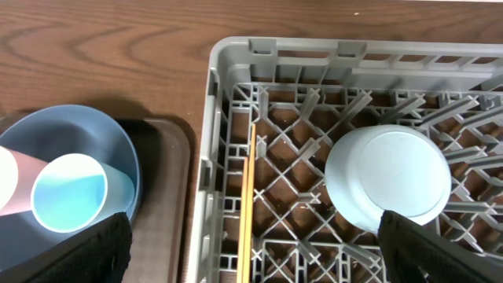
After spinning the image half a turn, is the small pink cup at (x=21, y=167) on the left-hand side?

No

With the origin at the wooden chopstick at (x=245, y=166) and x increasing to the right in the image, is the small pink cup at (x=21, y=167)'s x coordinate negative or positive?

Negative

